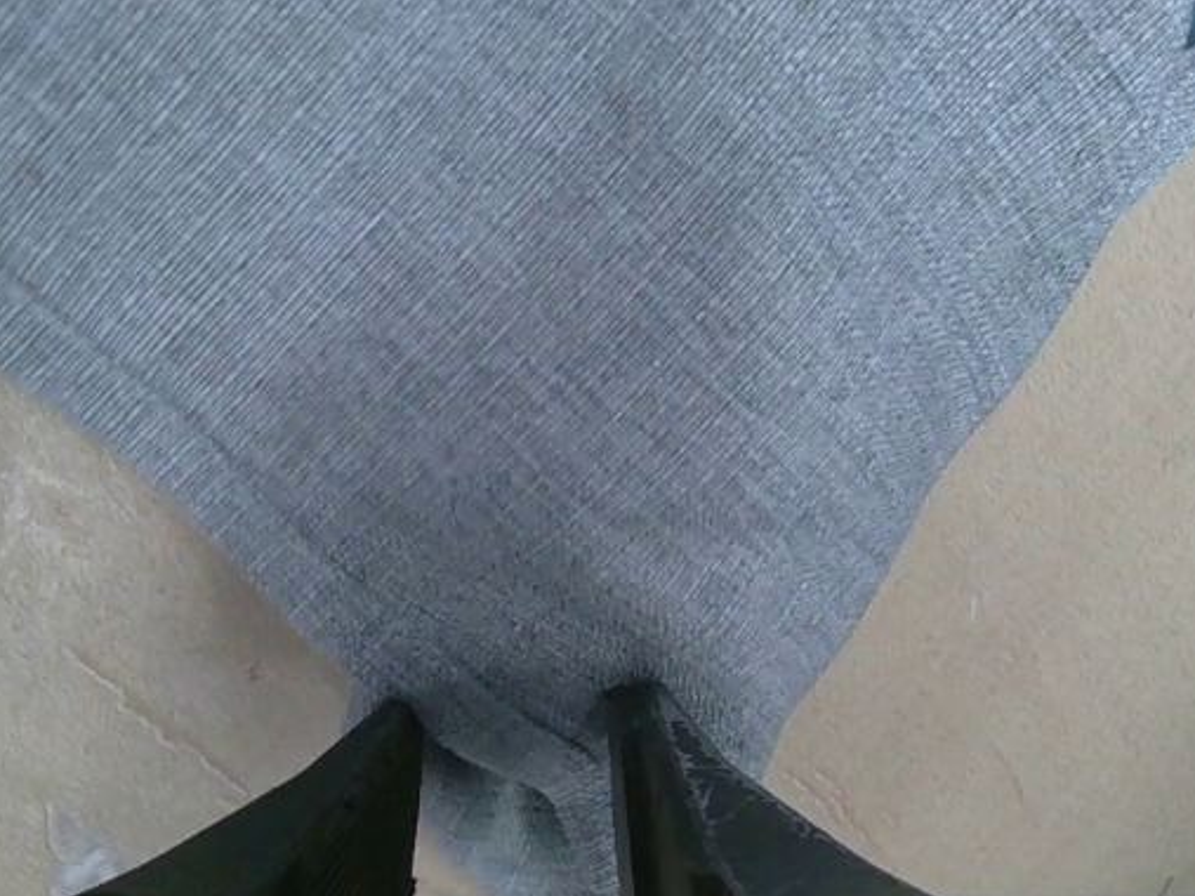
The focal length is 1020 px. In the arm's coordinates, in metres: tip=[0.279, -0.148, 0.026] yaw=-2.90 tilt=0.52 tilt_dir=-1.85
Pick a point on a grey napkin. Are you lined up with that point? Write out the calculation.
Grey napkin: at (538, 267)
Where the gripper would land: (532, 706)
Error right in the image ≈ 0.000 m
Error up in the image ≈ 0.063 m
Image right, in the arm's axes = (cos(yaw), sin(yaw)) = (cos(-2.90), sin(-2.90)) = (-0.971, -0.239)
Image up, in the arm's axes = (-sin(yaw), cos(yaw)) = (0.239, -0.971)
Move = error right × image right + error up × image up = 0.000 × (-0.971, -0.239) + 0.063 × (0.239, -0.971) = (0.015, -0.061) m
Target = tip + move = (0.279, -0.148) + (0.015, -0.061) = (0.294, -0.209) m
Distance to move = √(0.015² + (-0.061)²) = 0.063 m
Lined up (within 0.02 m)? 0.063 ≥ 0.02, so no
